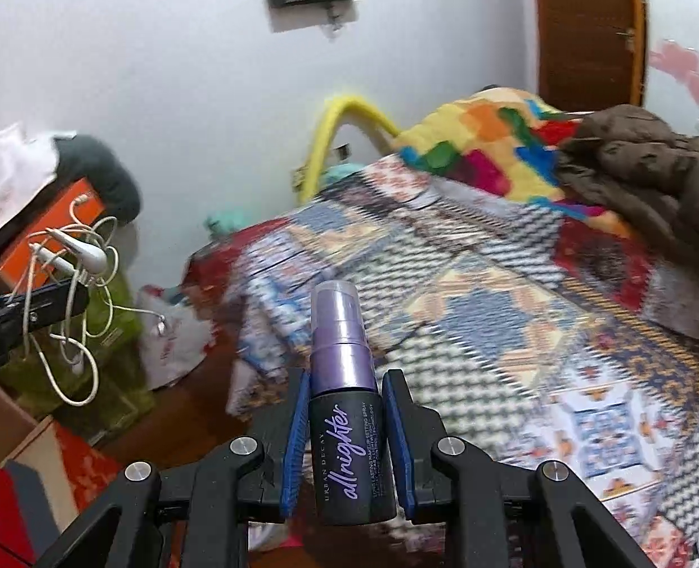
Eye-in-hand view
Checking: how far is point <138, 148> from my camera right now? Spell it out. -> ninety-three centimetres
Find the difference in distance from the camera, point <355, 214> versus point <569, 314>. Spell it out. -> twenty-six centimetres
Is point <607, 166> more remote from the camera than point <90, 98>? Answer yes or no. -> no
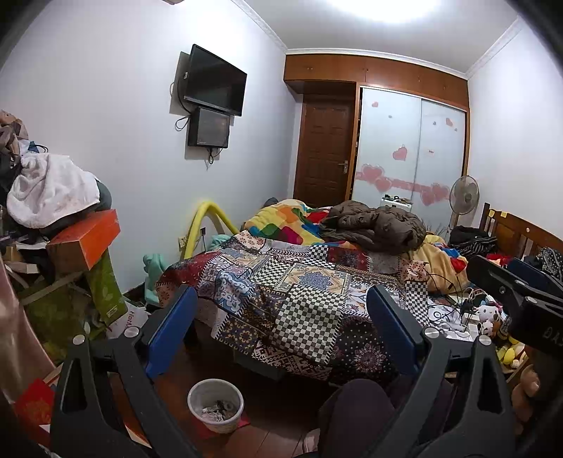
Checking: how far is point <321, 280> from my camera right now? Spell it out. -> eighty-one centimetres
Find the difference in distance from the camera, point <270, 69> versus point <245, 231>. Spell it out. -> eighty-six centimetres
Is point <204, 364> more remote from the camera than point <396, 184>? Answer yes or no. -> no
